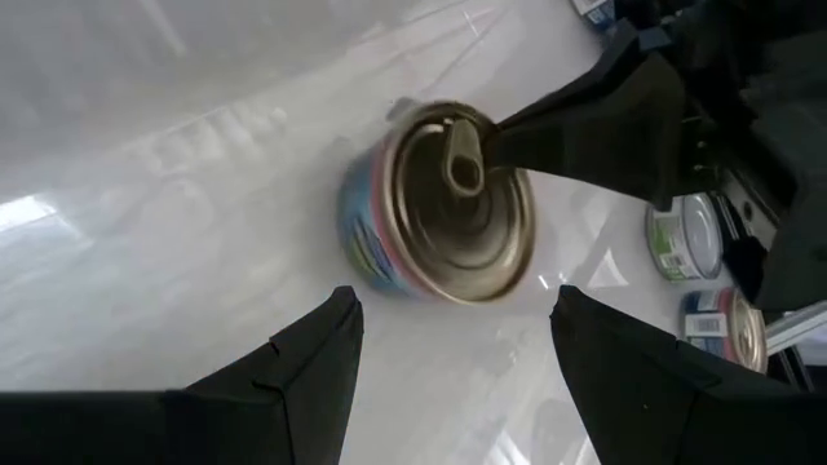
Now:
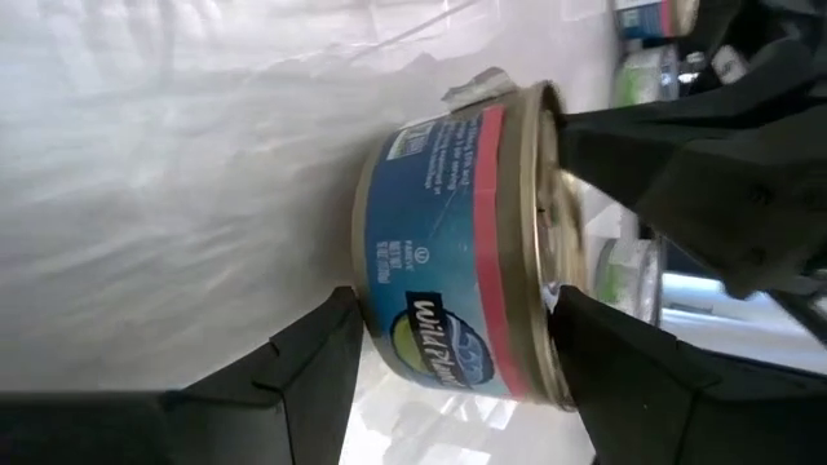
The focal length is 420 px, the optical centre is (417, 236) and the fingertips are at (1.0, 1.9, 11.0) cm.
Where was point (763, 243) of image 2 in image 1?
[656, 163]
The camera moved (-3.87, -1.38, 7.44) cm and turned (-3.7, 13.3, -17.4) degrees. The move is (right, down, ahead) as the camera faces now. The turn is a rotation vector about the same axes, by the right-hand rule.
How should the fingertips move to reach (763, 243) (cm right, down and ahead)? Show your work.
Same point in image 1: (656, 163)
Lens distortion: small
Corrected for the turn = (656, 163) rotated by (3.7, -13.3, 17.4) degrees = (556, 198)
Parallax in x = 556 − 763 = -207 px
Pixels from centre = 556 − 417 = 139 px
Depth = (focal length × move right − pixels from centre × move ahead) / parallax = (420 × (-3.87) − 139 × 7.44) / (-207) = (-1625.4 − 1034.16) / (-207) = -2659.56 / (-207) = 12.8 cm
Right of the camera ≈ 10.7 cm
Down from the camera ≈ 0.2 cm
Offset = (right, down, depth) − fingertips = (10.7, 0.2, 12.8) − (1.0, 1.9, 11.0) = (9.7, -1.7, 1.8) cm
Is that point where the fingertips would close? no
